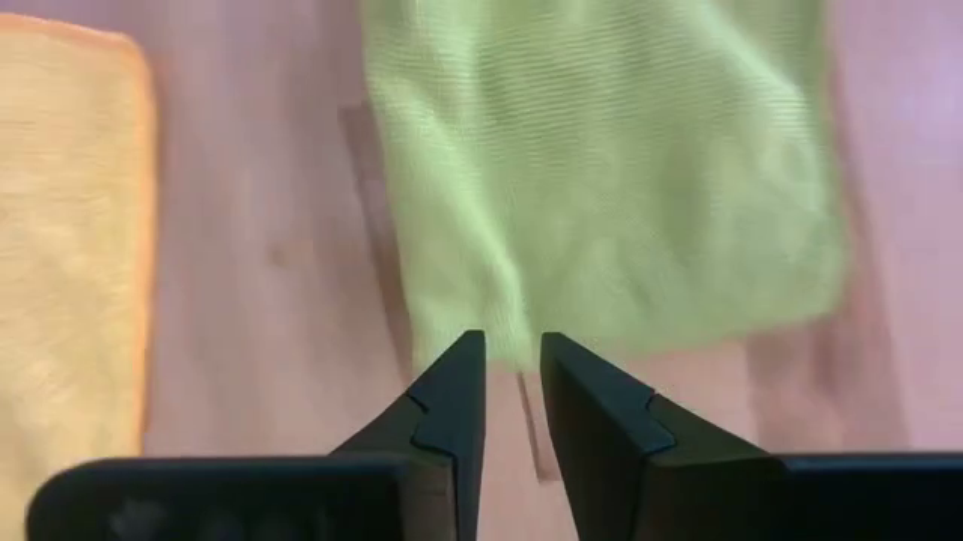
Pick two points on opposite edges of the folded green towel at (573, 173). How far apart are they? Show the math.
True size ≈ 14.6 cm
Edges: (388, 192), (830, 149)
Size in the image = √((830 - 388)² + (192 - 149)²) = 444 px
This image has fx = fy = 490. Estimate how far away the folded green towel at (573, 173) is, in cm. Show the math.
Distance from the camera = focal length × true size / size in the image = 490 × 14.6 / 444 = 16.1 cm
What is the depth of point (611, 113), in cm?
15.9
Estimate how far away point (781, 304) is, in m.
0.16
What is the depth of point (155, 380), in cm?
18.3
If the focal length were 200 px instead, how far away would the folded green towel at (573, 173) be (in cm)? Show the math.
Distance from the camera = focal length × true size / size in the image = 200 × 14.6 / 444 = 6.6 cm
